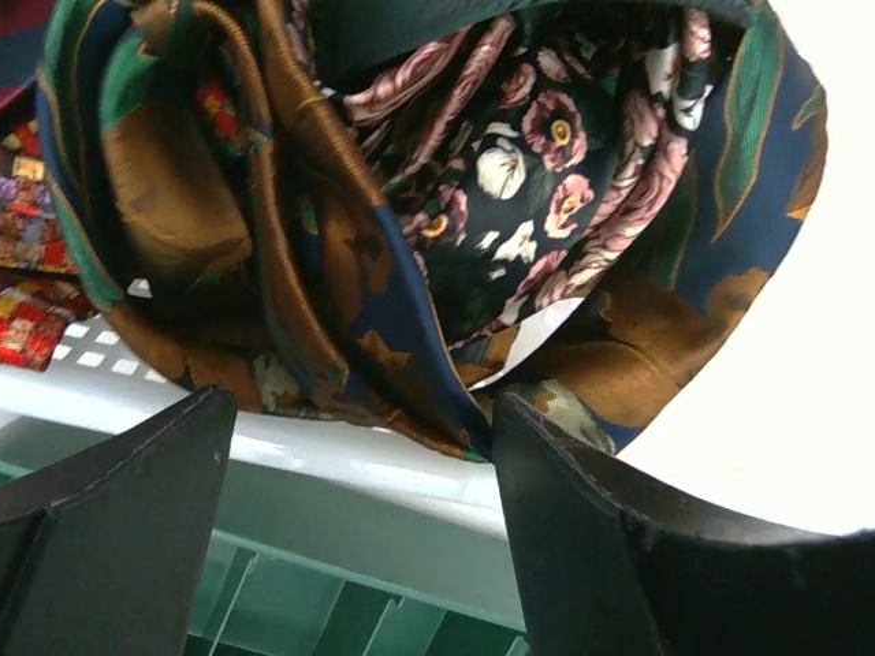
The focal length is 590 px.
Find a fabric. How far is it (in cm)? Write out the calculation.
Pixel: (308, 310)
Edges: (63, 228), (799, 228)
Size in pixels = 799 - 63 = 736 px
True size: about 19.5 cm
Depth = focal length * true size / size in pixels = 590 * 19.5 / 736 = 15.6 cm
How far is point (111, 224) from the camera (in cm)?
16.2
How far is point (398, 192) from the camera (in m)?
0.146
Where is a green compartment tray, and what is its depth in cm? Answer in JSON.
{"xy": [283, 604], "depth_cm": 31.4}
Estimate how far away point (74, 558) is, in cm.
7.4
